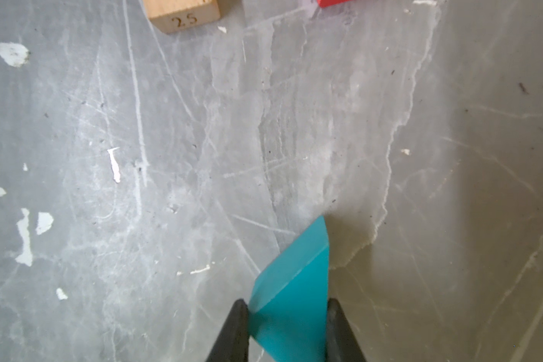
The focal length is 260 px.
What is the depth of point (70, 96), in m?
0.110
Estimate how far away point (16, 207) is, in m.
0.112
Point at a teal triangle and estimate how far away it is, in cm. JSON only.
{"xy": [287, 305], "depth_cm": 8.3}
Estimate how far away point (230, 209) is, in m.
0.115
